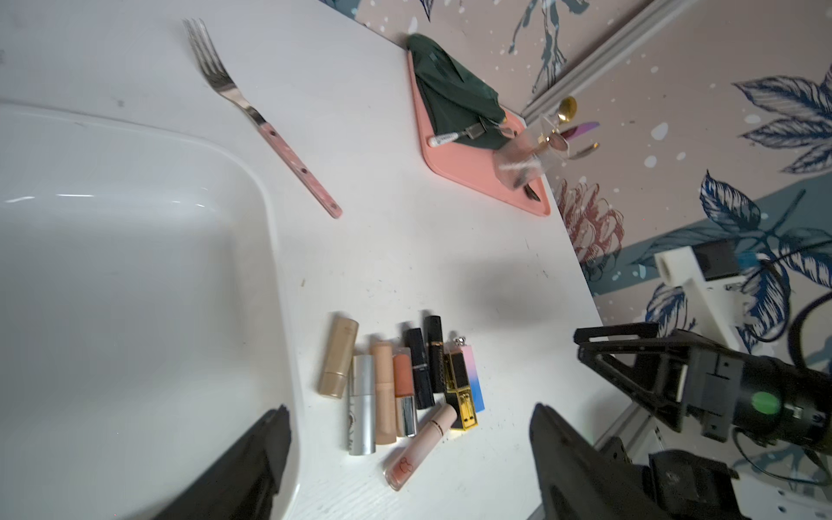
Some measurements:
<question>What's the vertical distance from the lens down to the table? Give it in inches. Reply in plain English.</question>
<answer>The camera is 10.7 inches above the table.</answer>
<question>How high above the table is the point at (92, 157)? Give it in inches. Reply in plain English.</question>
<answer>Relative to the table, the height of the point at (92, 157) is 1.6 inches.</answer>
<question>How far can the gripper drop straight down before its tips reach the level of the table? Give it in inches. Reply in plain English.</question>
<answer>The fingertips are 7.3 inches off the table.</answer>
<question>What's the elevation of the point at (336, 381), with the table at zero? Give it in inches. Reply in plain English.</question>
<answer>The point at (336, 381) is 0.8 inches above the table.</answer>
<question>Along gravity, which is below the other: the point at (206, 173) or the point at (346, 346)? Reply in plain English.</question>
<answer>The one that's lower is the point at (346, 346).</answer>
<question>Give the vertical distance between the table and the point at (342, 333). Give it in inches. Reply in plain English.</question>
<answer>Relative to the table, the height of the point at (342, 333) is 0.7 inches.</answer>
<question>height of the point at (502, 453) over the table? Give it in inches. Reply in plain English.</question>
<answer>The point at (502, 453) is 0.0 inches above the table.</answer>
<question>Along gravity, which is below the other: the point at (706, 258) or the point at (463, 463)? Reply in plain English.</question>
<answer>The one that's lower is the point at (463, 463).</answer>
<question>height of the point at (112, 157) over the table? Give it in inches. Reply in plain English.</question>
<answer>Relative to the table, the height of the point at (112, 157) is 1.6 inches.</answer>
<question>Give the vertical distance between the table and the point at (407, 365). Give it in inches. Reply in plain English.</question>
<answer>Measured up from the table, the point at (407, 365) is at 0.7 inches.</answer>
